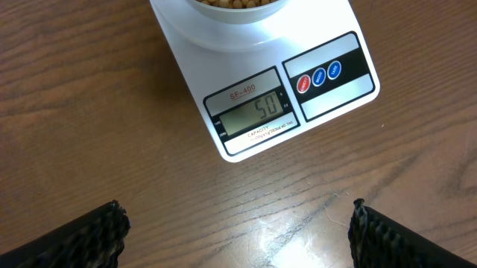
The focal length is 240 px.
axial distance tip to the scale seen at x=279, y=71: 13 centimeters.
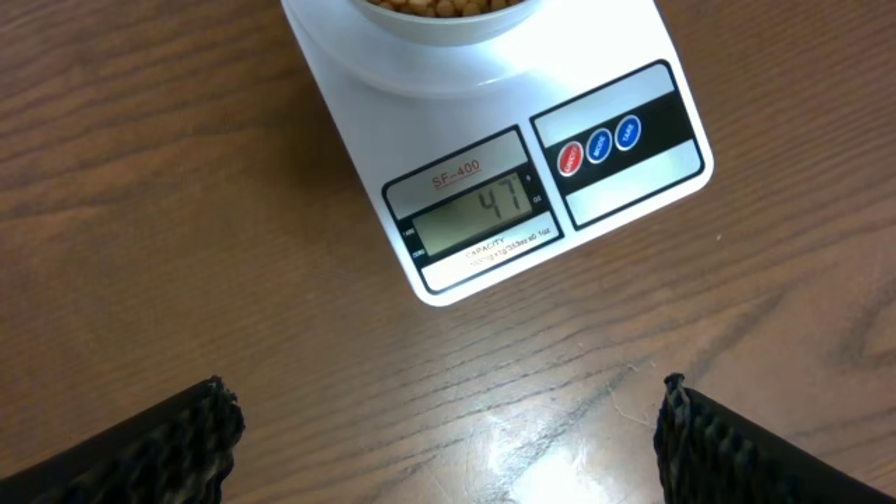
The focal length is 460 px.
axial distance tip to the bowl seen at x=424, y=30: 10 centimeters.
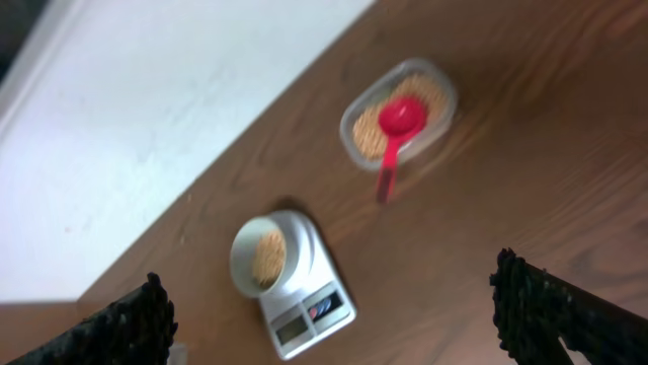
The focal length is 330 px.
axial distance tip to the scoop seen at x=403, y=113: 39 centimeters.
